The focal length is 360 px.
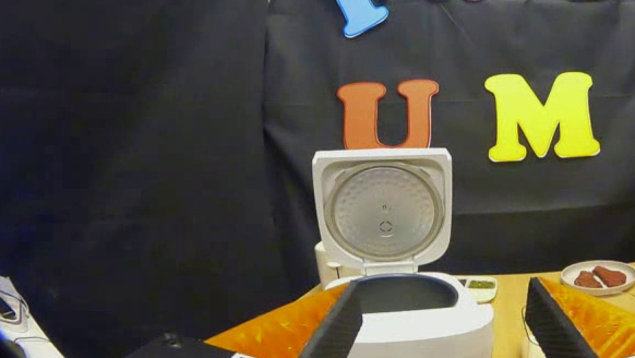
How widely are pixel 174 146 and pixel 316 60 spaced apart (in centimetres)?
54.2

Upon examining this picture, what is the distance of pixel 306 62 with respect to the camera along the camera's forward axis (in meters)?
1.075

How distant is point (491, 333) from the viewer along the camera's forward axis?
0.324m

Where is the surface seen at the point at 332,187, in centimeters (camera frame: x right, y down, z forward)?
(2.3, 1.5, 55.6)

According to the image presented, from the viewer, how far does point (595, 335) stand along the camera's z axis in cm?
7.6

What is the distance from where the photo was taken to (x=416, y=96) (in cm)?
96.4

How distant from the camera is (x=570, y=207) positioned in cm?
78.8

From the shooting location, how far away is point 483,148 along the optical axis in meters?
0.899

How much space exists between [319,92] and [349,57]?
15.8cm

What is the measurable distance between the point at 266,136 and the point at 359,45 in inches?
17.41

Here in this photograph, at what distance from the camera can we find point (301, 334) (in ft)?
0.377

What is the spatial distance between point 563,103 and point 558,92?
0.041m

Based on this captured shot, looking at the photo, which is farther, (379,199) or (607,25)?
(607,25)

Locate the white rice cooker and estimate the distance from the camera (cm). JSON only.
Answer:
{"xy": [422, 341], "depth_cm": 31.8}

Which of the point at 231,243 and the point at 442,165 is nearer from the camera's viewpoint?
the point at 442,165

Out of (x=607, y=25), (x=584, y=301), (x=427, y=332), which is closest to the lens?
(x=584, y=301)

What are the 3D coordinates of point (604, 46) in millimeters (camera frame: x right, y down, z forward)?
(833, -451, 700)

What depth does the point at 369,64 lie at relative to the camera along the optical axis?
101.5 centimetres
